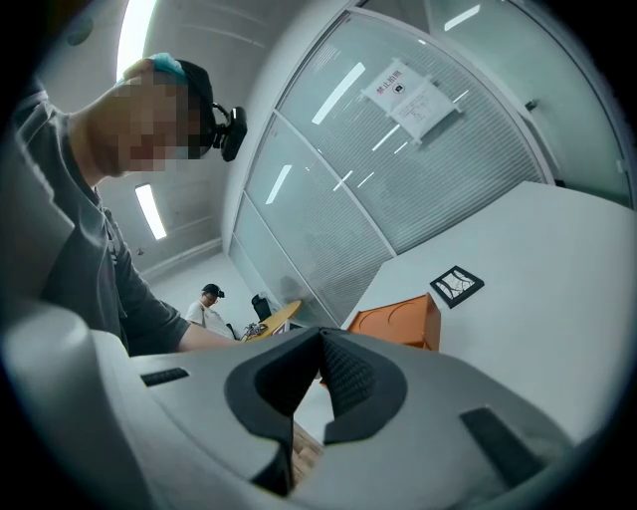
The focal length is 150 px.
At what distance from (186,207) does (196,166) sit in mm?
1035

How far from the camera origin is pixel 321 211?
1.249 meters

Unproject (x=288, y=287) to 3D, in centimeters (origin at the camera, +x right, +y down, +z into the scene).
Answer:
(-46.3, 51.5, 214.2)

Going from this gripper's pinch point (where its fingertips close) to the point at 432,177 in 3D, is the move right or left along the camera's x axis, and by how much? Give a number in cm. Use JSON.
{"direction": "right", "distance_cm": 64.1}

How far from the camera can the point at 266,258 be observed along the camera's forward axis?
7.209 feet

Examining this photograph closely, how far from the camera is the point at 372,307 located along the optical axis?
1.987 ft

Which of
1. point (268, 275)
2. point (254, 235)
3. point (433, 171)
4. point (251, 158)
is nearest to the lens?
point (433, 171)

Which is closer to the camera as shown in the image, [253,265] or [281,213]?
[281,213]

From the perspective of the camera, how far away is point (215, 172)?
219.9 cm

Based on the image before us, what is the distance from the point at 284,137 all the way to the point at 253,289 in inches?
118.44

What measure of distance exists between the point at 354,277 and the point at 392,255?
427 mm

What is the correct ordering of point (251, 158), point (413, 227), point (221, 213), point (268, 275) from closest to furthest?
point (413, 227) < point (251, 158) < point (268, 275) < point (221, 213)

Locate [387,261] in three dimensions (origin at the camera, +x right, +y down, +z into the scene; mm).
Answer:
(484, 66, 1015)

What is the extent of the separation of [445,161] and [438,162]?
0.130 feet

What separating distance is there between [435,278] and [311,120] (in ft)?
4.259

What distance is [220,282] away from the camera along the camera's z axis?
315.2cm

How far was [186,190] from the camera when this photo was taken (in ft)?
7.476

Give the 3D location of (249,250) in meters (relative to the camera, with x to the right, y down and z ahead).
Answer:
(-1.228, -0.030, 2.476)

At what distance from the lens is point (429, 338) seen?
0.235 m

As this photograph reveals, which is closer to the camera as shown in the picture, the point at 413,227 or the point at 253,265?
the point at 413,227

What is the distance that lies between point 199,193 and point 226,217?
0.954 meters

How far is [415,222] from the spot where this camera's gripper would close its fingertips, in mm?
981

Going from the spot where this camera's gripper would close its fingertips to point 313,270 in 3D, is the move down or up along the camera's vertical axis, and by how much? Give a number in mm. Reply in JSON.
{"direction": "down", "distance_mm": 147}

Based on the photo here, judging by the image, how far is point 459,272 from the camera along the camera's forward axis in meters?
0.369

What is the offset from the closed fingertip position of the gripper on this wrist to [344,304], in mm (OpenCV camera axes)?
(278, 510, 1455)

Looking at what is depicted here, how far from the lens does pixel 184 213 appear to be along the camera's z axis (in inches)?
104.34

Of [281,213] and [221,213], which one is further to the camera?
[221,213]
